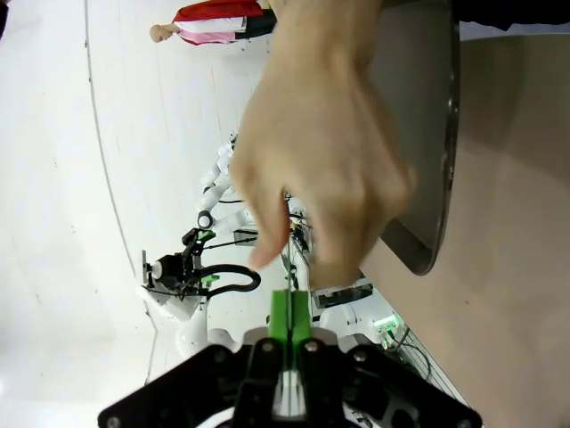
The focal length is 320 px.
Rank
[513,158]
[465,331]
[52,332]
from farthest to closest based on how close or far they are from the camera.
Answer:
[52,332], [465,331], [513,158]

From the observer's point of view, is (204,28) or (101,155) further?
(101,155)

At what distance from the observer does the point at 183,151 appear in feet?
10.49

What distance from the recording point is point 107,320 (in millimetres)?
3792

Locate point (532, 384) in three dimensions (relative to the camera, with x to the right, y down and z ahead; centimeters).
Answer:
(34.9, 22.7, 31.0)

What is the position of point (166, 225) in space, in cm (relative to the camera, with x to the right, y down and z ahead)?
(-135.3, 1.1, 345.7)

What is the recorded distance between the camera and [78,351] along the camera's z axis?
11.801ft

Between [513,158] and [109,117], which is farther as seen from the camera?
[109,117]

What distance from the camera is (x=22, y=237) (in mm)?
3201

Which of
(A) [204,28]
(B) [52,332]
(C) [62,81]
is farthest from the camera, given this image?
(B) [52,332]

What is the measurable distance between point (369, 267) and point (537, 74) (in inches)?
27.23

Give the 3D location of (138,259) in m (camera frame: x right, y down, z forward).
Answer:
(-1.767, 0.429, 3.553)

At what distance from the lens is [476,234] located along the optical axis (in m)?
0.43

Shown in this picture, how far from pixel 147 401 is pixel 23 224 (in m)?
4.54

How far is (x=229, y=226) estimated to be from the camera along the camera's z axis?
6.808 ft

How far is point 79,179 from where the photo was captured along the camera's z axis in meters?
3.09

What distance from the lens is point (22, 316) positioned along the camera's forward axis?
3.60m

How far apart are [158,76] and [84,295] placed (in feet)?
9.62

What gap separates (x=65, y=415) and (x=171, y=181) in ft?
9.98

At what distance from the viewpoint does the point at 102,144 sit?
9.822 ft

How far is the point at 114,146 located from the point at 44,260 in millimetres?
1904

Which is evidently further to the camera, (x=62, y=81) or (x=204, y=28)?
(x=62, y=81)

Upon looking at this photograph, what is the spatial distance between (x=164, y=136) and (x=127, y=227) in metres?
1.14
